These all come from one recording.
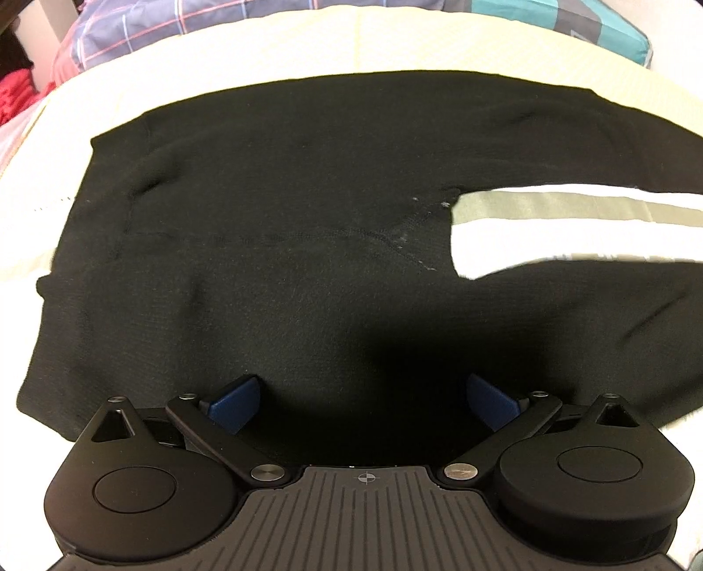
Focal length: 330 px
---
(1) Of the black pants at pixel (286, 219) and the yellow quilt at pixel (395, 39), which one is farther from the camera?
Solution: the yellow quilt
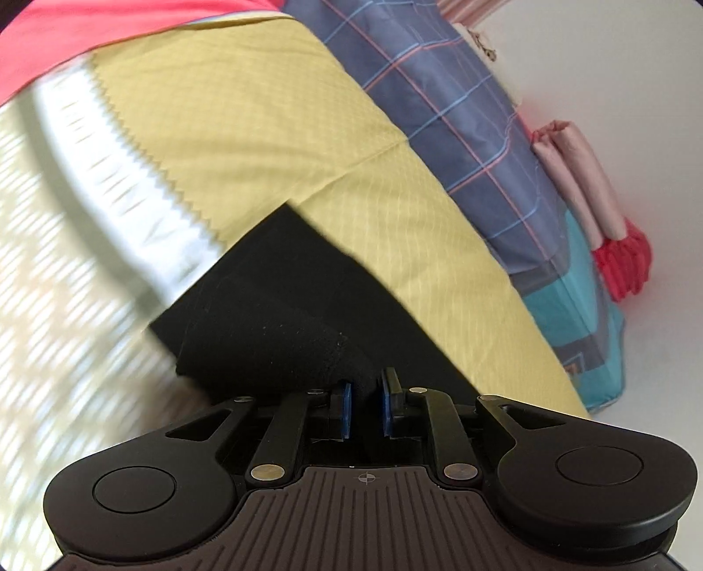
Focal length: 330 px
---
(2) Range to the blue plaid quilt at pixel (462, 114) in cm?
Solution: 66.7 cm
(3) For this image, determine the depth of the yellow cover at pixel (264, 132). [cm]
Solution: 23.7 cm
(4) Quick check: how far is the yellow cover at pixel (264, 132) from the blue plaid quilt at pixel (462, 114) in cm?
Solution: 61.1 cm
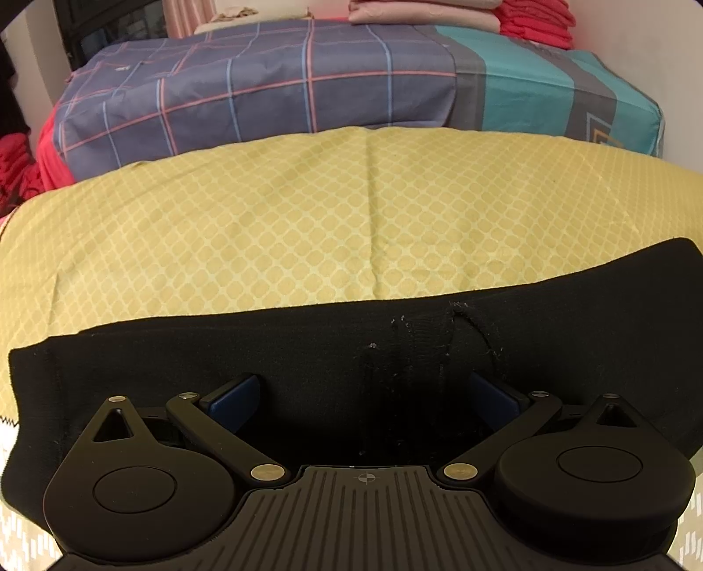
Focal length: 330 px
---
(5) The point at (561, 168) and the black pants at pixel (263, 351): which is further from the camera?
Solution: the point at (561, 168)
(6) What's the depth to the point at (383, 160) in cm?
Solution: 24.1 cm
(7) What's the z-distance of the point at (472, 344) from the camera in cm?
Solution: 13.8 cm
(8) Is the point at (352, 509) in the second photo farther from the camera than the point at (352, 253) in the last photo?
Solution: no
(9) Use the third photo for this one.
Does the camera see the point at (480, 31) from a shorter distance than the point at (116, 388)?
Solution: no
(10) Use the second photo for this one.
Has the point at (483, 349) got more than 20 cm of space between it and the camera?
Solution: yes
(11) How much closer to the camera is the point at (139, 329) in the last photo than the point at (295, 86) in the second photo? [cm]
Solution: 12.5 cm
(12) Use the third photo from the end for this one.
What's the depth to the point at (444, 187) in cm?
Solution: 17.9 cm
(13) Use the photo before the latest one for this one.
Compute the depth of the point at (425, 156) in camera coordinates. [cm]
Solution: 75.2 cm
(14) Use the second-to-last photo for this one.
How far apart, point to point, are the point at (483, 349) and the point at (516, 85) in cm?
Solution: 122.7 cm
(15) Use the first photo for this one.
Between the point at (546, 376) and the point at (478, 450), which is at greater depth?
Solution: the point at (546, 376)
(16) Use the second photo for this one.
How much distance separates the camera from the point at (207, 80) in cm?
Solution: 21.2 cm
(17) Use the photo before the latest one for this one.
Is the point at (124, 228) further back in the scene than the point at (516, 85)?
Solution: no
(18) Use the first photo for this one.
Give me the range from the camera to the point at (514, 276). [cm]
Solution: 15.7 cm
